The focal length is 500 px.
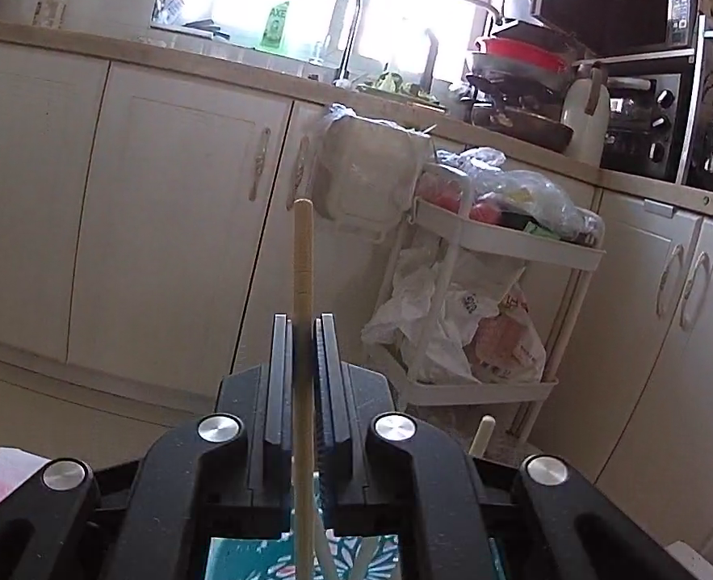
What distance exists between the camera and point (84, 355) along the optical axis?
993mm

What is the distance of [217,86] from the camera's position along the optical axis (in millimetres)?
859

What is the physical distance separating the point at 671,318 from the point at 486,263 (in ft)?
1.348

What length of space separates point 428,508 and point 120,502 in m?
0.047

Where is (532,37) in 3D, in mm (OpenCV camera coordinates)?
(533, -700, 1243)

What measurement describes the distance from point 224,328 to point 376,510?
993mm

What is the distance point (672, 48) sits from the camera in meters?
1.045

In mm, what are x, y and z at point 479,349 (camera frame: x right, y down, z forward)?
(260, 130, 1032)

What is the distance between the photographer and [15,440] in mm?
787

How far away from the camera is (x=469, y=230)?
2.469ft

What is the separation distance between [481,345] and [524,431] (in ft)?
0.730

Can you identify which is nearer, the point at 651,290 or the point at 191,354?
the point at 651,290

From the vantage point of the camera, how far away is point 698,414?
725mm

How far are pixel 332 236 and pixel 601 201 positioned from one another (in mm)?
655

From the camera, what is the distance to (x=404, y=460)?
3.16 inches

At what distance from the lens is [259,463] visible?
79 mm

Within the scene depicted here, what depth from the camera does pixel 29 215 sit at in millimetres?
861

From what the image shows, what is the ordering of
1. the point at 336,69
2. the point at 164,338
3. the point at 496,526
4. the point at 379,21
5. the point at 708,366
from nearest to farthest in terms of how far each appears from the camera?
the point at 496,526 → the point at 708,366 → the point at 164,338 → the point at 336,69 → the point at 379,21

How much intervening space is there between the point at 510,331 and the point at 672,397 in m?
0.372

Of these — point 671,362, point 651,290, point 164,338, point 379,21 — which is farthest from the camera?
point 379,21

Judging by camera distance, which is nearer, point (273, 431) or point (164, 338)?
point (273, 431)

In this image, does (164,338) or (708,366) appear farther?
(164,338)

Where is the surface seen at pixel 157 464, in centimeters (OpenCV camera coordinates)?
(-3.0, 2.9, 7.2)
